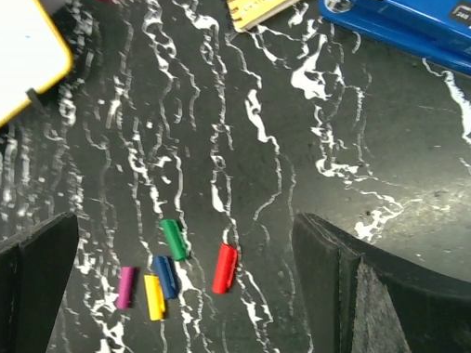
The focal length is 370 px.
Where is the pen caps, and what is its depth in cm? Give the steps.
Pixel: (166, 277)
Endpoints: (161, 255), (170, 299)
Apparent size = √((170 - 161)² + (299 - 255)²) = 45 px
Physical size ≈ 4.0 cm
Depth = focal length × physical size / apparent size = 370 × 4.0 / 45 = 32.9 cm
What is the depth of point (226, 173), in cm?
33.4
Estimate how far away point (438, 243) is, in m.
0.238
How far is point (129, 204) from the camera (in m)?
0.391
